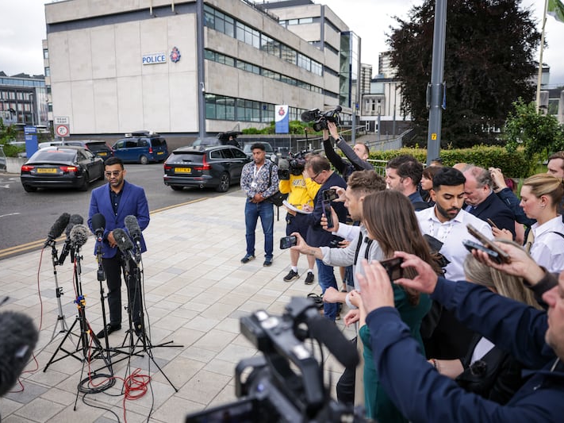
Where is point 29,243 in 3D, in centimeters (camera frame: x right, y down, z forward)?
(-537, 68, 886)

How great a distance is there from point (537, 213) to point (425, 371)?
2.80 metres

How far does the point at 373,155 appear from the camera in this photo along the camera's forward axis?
14184 millimetres

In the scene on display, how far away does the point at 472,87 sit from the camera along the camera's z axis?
17.1m

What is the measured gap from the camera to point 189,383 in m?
3.85

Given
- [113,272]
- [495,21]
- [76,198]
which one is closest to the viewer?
[113,272]

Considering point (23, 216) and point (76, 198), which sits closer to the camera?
point (23, 216)

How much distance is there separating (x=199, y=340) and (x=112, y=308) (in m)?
1.09

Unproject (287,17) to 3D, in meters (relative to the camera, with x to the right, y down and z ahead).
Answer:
(0.81, -28.22, 60.34)

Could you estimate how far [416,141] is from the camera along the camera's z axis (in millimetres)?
20337

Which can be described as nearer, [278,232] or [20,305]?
[20,305]

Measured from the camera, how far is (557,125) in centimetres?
928

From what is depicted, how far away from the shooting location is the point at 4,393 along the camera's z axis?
1385 mm

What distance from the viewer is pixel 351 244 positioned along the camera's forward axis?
385 cm

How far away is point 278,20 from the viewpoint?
4781 cm

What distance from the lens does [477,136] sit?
1812 cm

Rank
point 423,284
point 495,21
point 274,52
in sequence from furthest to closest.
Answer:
1. point 274,52
2. point 495,21
3. point 423,284

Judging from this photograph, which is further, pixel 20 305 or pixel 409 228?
pixel 20 305

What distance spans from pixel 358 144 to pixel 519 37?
48.3 feet

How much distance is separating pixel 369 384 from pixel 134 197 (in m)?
3.55

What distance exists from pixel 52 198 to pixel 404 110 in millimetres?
15594

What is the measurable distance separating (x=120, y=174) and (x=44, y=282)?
9.91 feet

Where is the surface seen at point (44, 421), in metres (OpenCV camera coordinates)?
(-1.91, 1.68, 3.34)
